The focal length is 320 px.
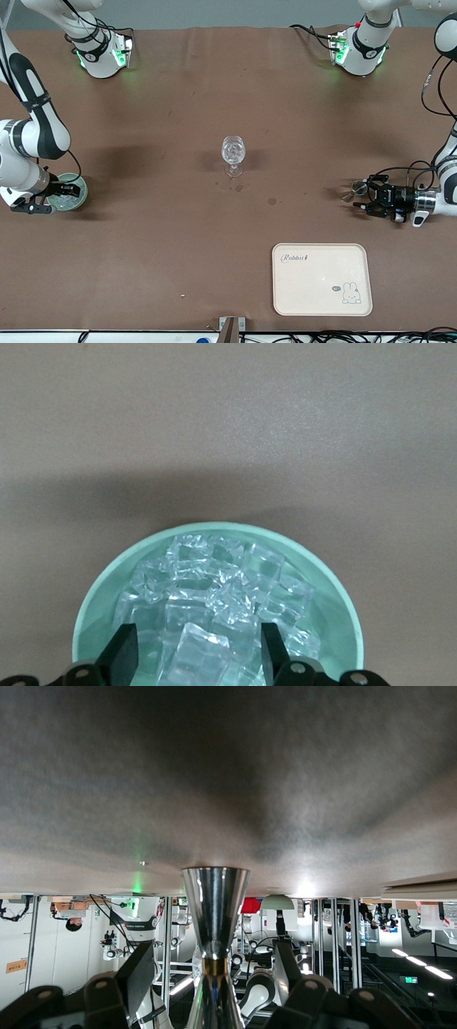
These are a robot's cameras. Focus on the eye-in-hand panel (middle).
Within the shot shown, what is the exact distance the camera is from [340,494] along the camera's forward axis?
0.188 metres

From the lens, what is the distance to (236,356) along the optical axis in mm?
174

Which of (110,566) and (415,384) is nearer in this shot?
(110,566)

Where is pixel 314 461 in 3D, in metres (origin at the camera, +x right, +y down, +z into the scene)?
(0.049, -0.030, 0.185)

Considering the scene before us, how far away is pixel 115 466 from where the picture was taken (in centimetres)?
18.3

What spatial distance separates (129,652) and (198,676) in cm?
5.9

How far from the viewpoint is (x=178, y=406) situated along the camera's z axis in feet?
0.584

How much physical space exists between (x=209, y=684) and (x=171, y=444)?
0.459ft

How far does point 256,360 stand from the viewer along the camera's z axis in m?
0.175

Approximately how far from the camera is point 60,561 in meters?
0.192

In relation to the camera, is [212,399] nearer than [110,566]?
No

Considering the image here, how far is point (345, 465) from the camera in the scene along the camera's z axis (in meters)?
0.185

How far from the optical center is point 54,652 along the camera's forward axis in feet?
0.665

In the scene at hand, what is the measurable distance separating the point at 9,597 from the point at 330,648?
194 millimetres

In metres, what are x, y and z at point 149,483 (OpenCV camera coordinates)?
(-0.046, -0.018, 0.185)

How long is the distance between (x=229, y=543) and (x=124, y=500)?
0.067m

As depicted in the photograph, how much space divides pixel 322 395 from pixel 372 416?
3.1cm

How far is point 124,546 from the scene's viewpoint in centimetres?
19.1

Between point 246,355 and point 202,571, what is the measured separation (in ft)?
0.392

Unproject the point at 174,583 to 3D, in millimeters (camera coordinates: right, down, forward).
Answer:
(-30, 38, 174)

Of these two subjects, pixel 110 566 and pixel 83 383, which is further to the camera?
pixel 83 383
